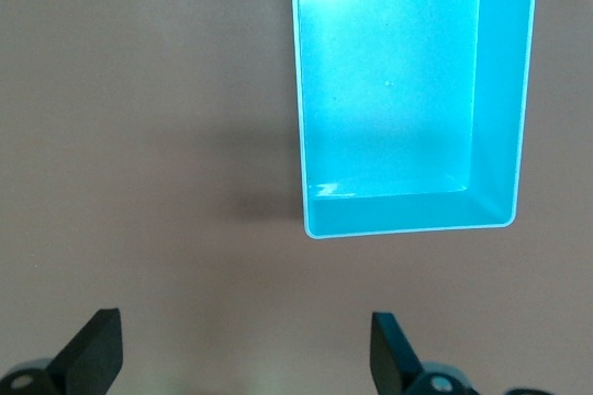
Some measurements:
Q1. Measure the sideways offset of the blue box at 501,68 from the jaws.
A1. Right: 26.7 centimetres.

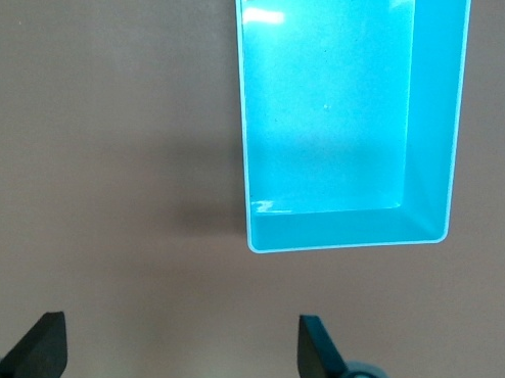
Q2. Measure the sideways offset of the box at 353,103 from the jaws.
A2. Right: 20.3 centimetres.

